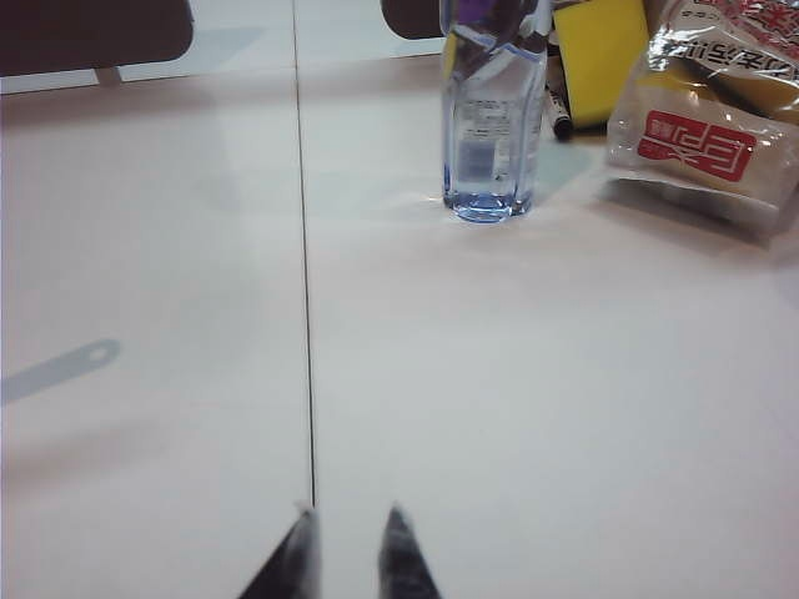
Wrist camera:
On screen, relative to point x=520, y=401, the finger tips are lower.
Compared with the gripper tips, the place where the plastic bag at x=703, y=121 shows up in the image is higher.
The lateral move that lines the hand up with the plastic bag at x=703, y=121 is 7.0 inches right.
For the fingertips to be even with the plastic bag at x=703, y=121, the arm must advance 11.2 inches.
